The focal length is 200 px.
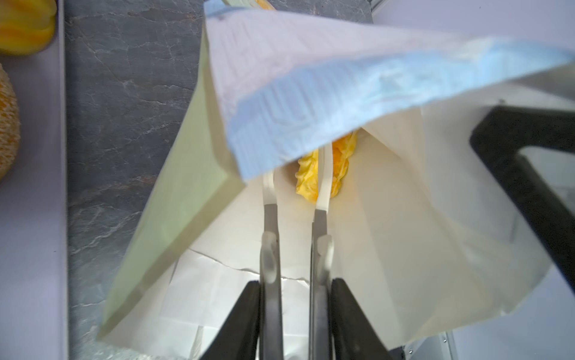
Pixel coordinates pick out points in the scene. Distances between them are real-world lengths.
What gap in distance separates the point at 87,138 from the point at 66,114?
0.085 feet

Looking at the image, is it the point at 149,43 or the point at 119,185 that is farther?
the point at 149,43

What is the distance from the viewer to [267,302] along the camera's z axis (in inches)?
3.06

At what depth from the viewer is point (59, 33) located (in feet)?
0.632

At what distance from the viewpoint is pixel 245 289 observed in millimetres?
83

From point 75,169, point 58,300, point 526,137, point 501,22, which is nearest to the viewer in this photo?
point 526,137

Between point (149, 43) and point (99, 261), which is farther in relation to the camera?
point (149, 43)

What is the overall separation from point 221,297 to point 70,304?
0.128 m

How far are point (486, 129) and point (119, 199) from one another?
0.280m

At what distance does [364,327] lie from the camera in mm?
66

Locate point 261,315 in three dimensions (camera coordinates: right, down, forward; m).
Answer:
(-0.011, 0.049, 0.077)

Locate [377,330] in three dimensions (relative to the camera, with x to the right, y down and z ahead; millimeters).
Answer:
(68, 112, 159)

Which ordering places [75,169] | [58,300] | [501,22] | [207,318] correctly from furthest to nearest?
[501,22], [207,318], [75,169], [58,300]

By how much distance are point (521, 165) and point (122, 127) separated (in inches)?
11.82

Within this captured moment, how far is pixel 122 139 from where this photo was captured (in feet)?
0.698

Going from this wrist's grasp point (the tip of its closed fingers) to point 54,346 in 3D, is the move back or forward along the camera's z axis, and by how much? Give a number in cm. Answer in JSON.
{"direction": "forward", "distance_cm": 7.0}

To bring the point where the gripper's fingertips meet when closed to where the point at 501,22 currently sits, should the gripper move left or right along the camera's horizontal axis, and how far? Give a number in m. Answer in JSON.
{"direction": "right", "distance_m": 0.425}

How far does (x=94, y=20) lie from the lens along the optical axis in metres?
0.215

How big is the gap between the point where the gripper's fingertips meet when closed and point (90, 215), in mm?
212

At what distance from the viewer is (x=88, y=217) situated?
189 millimetres

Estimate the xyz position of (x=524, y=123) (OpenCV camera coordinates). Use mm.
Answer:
(77, -16, 67)

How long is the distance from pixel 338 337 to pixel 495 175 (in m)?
0.083

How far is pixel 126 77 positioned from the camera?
0.732 feet

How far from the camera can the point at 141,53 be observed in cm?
23.5

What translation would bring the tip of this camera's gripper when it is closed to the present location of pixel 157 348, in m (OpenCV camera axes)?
(-0.131, 0.107, 0.105)

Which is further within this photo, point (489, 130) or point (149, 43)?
point (149, 43)
